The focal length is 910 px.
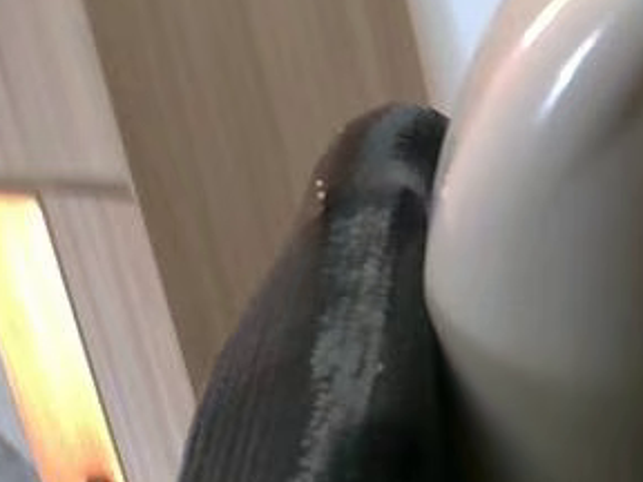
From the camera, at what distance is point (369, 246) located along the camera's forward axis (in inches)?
2.49

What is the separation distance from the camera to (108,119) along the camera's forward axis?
1.036m

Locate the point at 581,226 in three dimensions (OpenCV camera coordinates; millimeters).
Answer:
(16, -1, 54)

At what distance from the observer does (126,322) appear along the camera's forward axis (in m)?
1.229

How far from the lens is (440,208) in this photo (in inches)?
2.38

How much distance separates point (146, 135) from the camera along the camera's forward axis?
1052 mm

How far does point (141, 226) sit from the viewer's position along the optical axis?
1065 mm

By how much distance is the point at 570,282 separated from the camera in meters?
0.056

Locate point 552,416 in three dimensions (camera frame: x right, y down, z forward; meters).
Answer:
(0.015, 0.011, 0.060)

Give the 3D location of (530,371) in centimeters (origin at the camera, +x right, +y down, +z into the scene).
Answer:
(1.4, 0.8, 5.9)

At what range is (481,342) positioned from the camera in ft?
0.194

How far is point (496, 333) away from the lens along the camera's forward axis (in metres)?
0.058

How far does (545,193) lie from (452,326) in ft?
0.038
